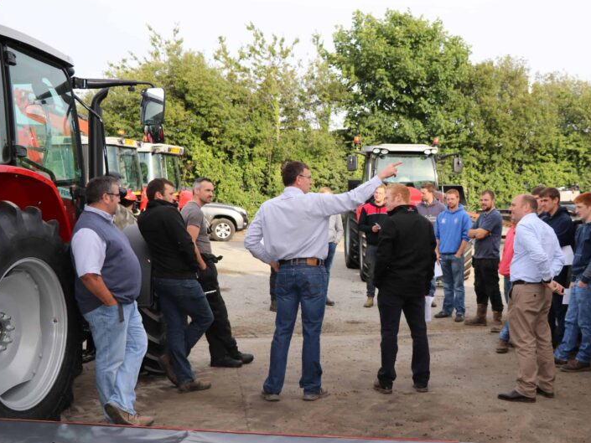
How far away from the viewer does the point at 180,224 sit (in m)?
5.51

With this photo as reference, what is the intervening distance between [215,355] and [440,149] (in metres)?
23.0

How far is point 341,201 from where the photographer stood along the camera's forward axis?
211 inches

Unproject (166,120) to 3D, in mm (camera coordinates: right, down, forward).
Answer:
(-4036, -3177, 22722)

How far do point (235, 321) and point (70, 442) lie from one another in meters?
6.73

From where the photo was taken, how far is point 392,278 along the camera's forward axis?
569 cm

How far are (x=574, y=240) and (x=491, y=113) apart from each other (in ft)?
75.8

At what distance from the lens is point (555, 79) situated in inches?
1317

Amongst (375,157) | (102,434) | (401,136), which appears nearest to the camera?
(102,434)

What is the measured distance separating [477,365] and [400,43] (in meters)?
24.5

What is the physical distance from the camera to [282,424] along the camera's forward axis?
4.86 meters

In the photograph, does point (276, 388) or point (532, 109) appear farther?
point (532, 109)

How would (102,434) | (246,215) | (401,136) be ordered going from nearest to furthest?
1. (102,434)
2. (246,215)
3. (401,136)

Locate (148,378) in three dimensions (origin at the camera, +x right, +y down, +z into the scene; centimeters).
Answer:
(-125, 134, 621)

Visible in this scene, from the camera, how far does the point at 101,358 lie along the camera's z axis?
451 centimetres

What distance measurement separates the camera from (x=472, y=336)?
778 centimetres

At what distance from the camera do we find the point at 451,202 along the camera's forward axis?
28.6 ft

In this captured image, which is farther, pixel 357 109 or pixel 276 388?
pixel 357 109

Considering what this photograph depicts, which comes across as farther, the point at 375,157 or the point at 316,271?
the point at 375,157

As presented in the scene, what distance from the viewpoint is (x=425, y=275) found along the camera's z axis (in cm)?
574

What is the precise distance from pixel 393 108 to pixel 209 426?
1002 inches

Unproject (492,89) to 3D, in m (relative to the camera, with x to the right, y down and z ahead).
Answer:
(8.19, -5.51, 29.59)

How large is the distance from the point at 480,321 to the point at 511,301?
293 centimetres
